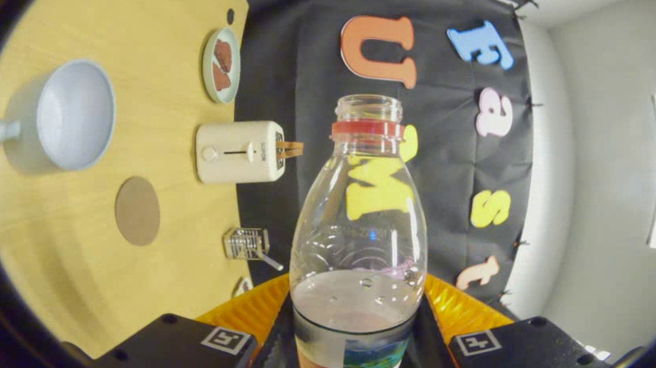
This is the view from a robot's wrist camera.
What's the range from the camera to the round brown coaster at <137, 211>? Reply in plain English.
The round brown coaster at <137, 211> is at a depth of 25.3 centimeters.
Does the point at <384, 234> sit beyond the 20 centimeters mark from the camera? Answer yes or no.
No
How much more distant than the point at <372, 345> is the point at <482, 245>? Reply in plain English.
Measured from the camera, the point at <482, 245> sits behind the point at <372, 345> by 103.9 centimeters.
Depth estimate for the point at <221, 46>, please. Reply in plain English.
From the viewpoint of this photo, the point at <221, 46> is 47.8 centimeters away.
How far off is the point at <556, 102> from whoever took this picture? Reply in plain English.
The estimated depth of the point at <556, 102> from the camera is 108.3 centimeters.
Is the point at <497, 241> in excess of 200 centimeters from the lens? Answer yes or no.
No
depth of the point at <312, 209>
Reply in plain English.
The estimated depth of the point at <312, 209> from the camera is 10.5 centimeters.
